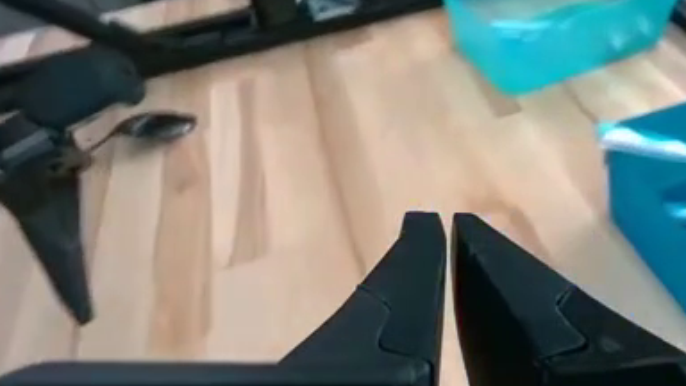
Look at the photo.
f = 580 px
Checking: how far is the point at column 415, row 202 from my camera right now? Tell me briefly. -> The point at column 415, row 202 sits about 425 mm away.
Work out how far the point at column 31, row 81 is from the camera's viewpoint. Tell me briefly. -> It's 248 mm away.
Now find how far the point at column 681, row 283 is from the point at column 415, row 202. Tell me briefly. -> Close to 183 mm.
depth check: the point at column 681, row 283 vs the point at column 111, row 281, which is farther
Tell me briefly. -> The more distant is the point at column 111, row 281.
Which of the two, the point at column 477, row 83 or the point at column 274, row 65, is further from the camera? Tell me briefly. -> The point at column 274, row 65 is the more distant one.
